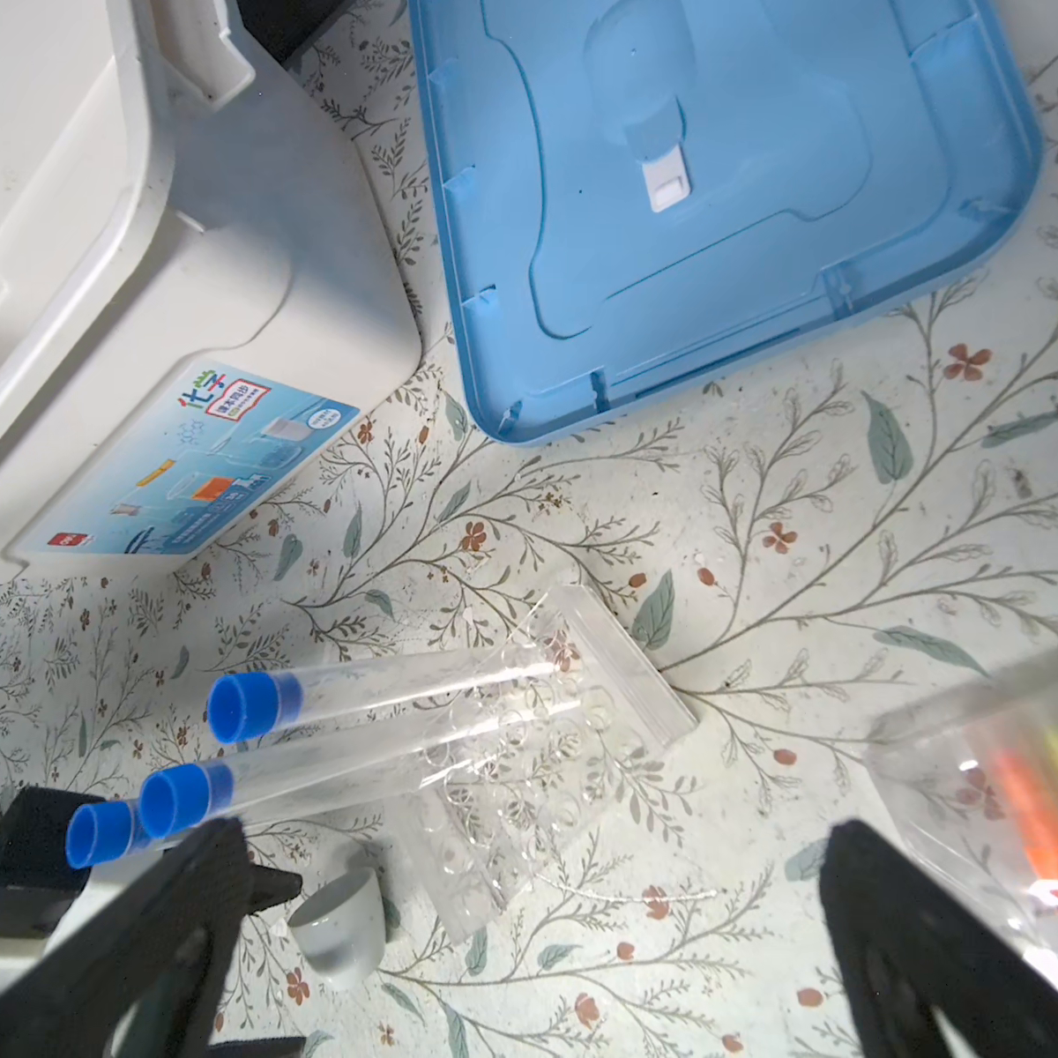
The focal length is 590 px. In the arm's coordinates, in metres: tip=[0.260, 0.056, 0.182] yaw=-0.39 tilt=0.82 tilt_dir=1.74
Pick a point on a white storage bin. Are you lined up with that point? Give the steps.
White storage bin: at (122, 317)
Where the gripper would land if lowered vertically: (740, 725)
Error right in the picture ≈ -0.187 m
Error up in the picture ≈ 0.146 m
Picture right, in the arm's axes = (cos(yaw), sin(yaw)) = (cos(-0.39), sin(-0.39)) = (0.925, -0.380)
Picture up, in the arm's axes = (-sin(yaw), cos(yaw)) = (0.380, 0.925)
Move = error right × picture right + error up × picture up = -0.187 × (0.925, -0.380) + 0.146 × (0.380, 0.925) = (-0.117, 0.206) m
Goal = tip + move = (0.260, 0.056) + (-0.117, 0.206) = (0.143, 0.262) m
Length of the move = √((-0.117)² + 0.206²) = 0.237 m
Lined up (within 0.02 m)? 0.237 ≥ 0.02, so no
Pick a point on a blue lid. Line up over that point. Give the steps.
Blue lid: at (840, 134)
Where the gripper would land if lowered vertically: (740, 725)
Error right in the picture ≈ 0.058 m
Error up in the picture ≈ 0.221 m
Picture right, in the arm's axes = (cos(yaw), sin(yaw)) = (cos(-0.39), sin(-0.39)) = (0.925, -0.380)
Picture up, in the arm's axes = (-sin(yaw), cos(yaw)) = (0.380, 0.925)
Move = error right × picture right + error up × picture up = 0.058 × (0.925, -0.380) + 0.221 × (0.380, 0.925) = (0.138, 0.182) m
Goal = tip + move = (0.260, 0.056) + (0.138, 0.182) = (0.398, 0.238) m
Length of the move = √(0.138² + 0.182²) = 0.228 m
Already lined up (within 0.02 m)? 0.228 ≥ 0.02, so no
